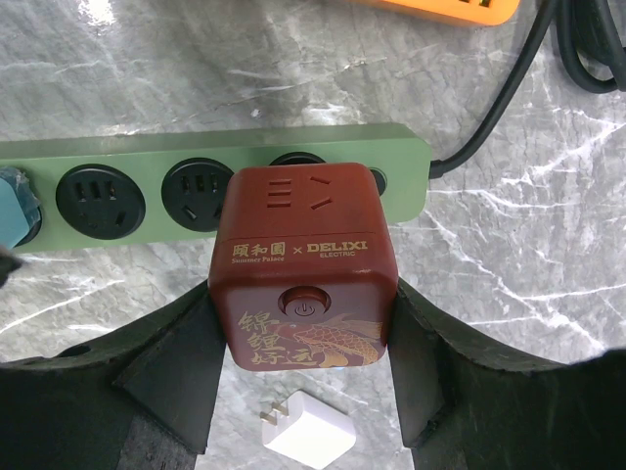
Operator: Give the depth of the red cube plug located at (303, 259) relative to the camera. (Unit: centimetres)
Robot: 11.1 cm
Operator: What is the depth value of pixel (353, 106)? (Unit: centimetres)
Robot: 20.1 cm
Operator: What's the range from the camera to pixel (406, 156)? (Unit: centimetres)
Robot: 18.8 cm
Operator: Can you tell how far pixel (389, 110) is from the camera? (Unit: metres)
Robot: 0.205 m
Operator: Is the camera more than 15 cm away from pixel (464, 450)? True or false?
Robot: false
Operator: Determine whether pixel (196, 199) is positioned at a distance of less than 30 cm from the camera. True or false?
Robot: true
